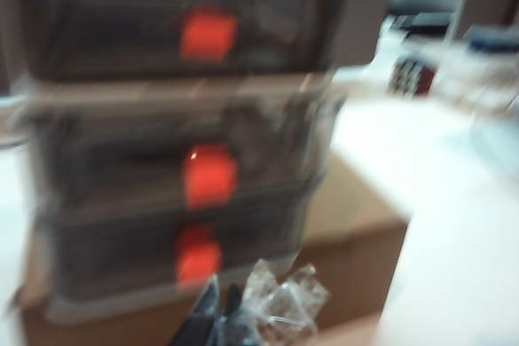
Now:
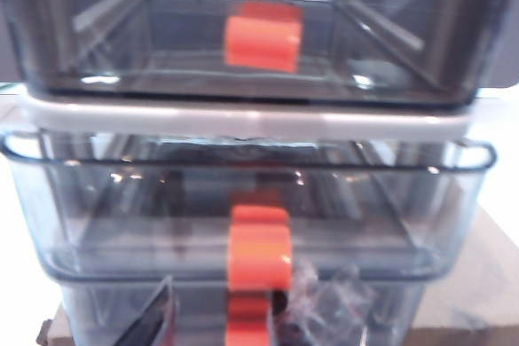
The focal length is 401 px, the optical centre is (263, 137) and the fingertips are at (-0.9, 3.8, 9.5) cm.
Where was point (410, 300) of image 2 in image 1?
[300, 214]
